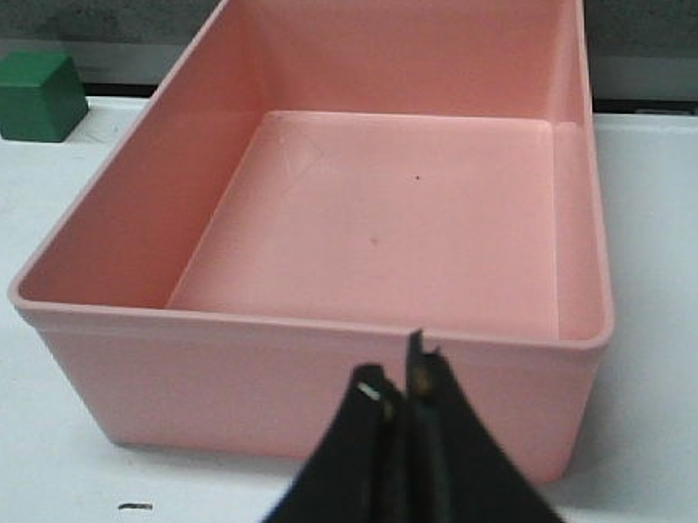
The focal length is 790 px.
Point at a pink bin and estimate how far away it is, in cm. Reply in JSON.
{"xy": [358, 167], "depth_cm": 54.5}
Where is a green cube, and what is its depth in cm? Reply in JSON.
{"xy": [34, 95], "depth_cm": 57.0}
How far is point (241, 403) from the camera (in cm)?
34.0
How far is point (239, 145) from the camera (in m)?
0.557
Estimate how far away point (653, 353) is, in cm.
40.9
